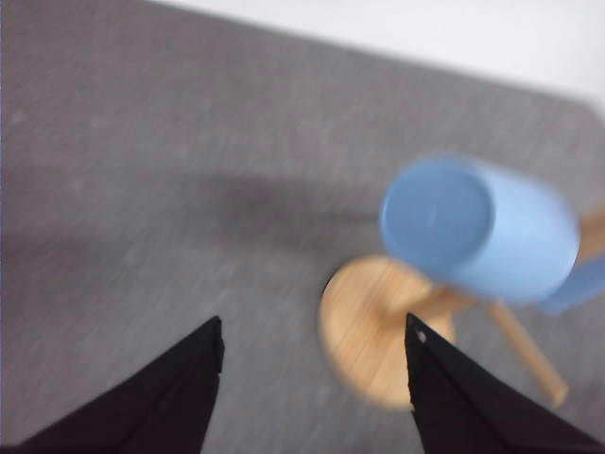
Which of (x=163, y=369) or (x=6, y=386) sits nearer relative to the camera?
(x=163, y=369)

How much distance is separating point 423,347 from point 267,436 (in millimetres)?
297

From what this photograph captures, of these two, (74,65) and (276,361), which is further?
(74,65)

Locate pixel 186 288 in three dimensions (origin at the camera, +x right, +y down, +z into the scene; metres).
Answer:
(-0.115, 0.056, 0.386)

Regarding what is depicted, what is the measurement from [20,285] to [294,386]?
0.237 meters

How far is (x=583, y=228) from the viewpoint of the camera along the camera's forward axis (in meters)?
0.244

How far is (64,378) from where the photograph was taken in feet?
1.048

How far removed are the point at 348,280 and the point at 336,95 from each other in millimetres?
273

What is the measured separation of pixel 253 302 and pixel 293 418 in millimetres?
107

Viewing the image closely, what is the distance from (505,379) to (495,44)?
21.08 inches

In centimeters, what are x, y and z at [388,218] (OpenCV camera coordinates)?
(3.8, -0.4, 22.3)

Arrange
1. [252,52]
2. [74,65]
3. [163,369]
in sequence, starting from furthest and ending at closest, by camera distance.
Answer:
[252,52] → [74,65] → [163,369]

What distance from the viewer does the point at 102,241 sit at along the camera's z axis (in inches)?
14.75

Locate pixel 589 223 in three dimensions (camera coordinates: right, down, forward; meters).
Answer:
(0.155, -0.002, 0.244)

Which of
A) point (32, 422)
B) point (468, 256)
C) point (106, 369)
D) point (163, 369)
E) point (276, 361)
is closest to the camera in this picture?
point (163, 369)

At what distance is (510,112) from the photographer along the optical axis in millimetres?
755

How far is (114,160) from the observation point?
1.353ft

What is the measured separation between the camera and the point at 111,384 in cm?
33.0

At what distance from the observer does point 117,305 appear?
1.171ft

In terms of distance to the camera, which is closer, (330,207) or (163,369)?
(163,369)

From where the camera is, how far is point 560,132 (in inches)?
31.22

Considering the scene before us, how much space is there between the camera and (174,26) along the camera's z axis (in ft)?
1.705

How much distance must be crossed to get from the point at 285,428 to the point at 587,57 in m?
0.836
